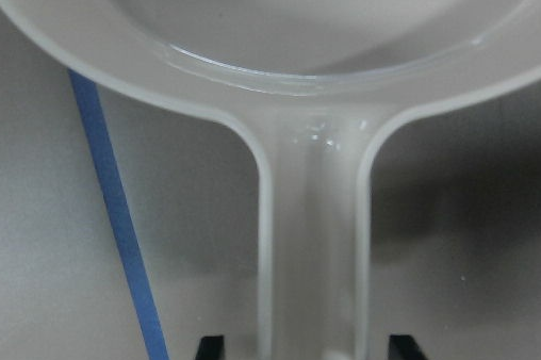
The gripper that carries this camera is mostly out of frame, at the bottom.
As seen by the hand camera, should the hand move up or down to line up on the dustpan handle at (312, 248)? Up.
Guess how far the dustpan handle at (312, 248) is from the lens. 17 cm.
